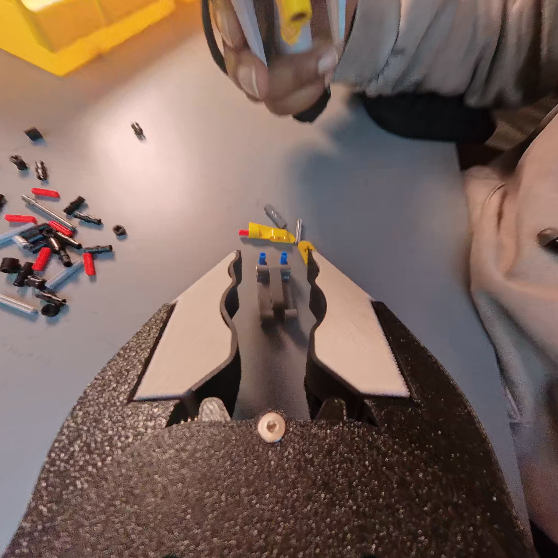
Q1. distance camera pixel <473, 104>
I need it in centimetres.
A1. ~27.6 cm

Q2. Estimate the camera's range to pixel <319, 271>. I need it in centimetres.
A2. ~11.6 cm

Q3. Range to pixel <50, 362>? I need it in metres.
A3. ~0.134 m

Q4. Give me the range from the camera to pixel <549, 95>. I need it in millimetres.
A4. ~256 mm

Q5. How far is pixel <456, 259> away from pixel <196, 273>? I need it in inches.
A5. ~9.1 in

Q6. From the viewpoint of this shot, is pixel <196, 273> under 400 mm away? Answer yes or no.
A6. yes

